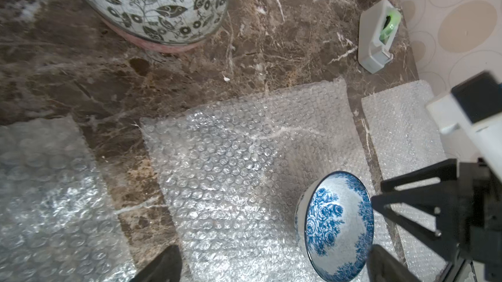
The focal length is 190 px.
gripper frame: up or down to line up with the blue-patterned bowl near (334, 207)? Down.
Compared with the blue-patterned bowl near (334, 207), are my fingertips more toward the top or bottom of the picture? Bottom.
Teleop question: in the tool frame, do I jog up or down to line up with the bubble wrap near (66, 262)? Down.
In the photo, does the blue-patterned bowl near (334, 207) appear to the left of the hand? No.
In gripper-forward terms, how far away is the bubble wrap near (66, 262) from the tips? Approx. 3.2 cm.
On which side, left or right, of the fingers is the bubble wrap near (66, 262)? Left.
